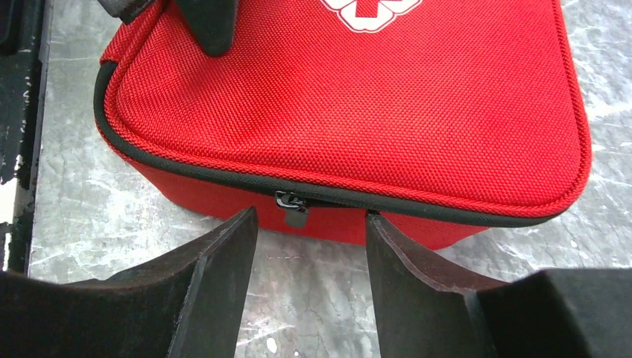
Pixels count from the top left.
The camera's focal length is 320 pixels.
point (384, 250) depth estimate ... 10.3cm.
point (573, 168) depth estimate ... 13.8cm.
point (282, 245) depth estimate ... 21.3cm.
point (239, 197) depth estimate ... 16.4cm.
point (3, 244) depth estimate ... 19.3cm.
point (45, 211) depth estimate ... 20.4cm.
